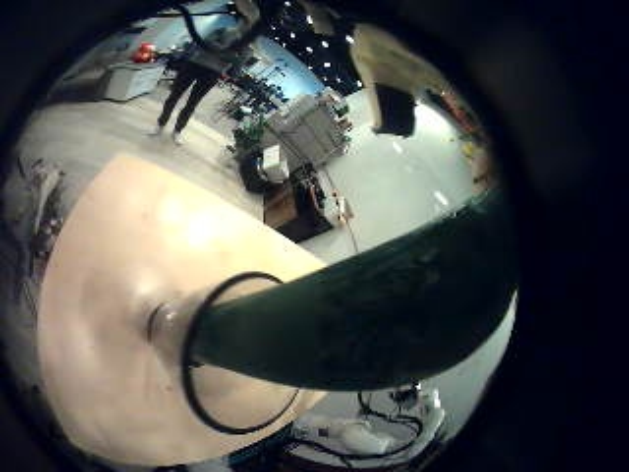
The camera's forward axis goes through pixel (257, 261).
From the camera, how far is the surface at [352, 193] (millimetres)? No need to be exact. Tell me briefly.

Estimated at 1416 mm.

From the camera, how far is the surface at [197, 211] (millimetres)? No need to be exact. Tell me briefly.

Estimated at 367 mm.

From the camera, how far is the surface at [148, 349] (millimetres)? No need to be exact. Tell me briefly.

Estimated at 203 mm.

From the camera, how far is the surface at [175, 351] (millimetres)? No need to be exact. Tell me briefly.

Estimated at 62 mm.

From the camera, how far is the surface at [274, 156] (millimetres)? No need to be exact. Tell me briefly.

Estimated at 1491 mm.

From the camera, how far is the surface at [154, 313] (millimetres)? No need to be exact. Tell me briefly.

Estimated at 221 mm.

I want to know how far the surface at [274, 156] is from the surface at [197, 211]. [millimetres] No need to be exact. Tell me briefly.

~1619 mm

